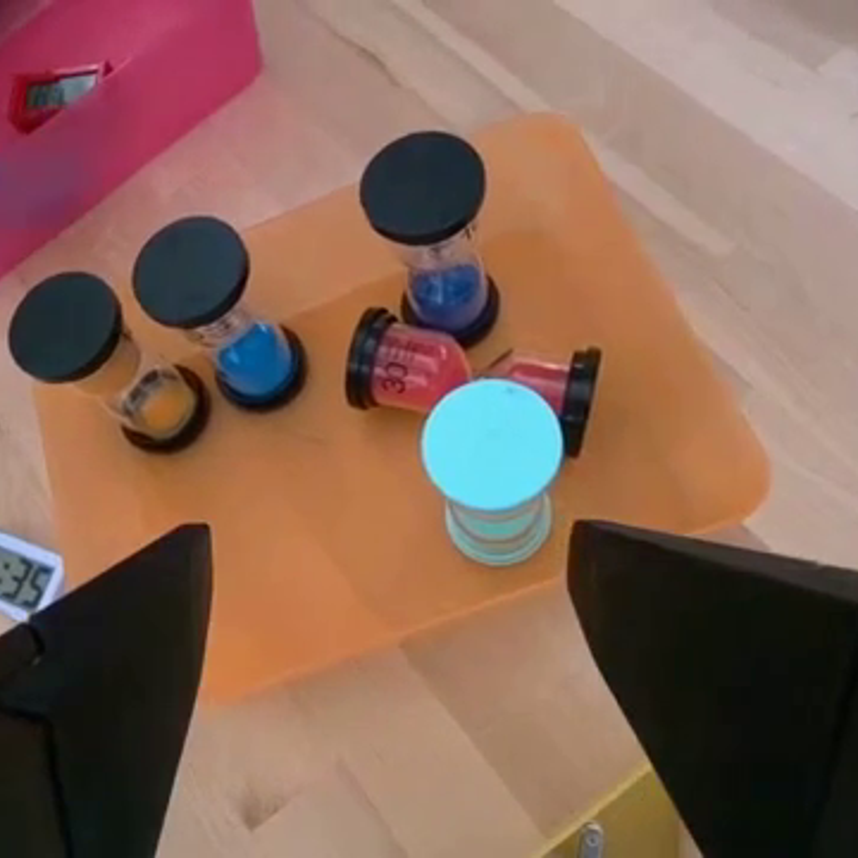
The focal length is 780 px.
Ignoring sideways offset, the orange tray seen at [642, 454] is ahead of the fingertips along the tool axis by 20.9 centimeters.
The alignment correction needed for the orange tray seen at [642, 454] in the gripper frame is 12.4 centimeters to the right and 7.2 centimeters down.
